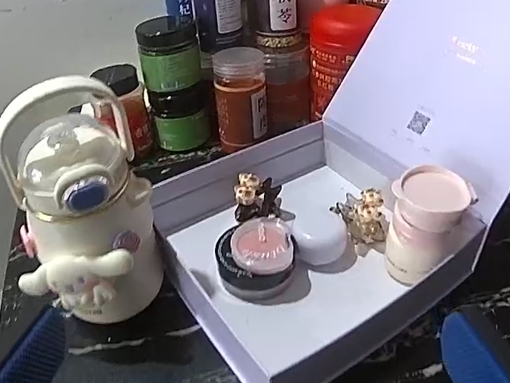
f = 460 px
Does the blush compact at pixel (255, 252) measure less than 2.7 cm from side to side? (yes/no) no
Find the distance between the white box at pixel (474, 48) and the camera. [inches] 15.2
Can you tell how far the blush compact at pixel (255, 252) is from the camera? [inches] 14.1
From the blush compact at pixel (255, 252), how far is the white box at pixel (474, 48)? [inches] 10.9
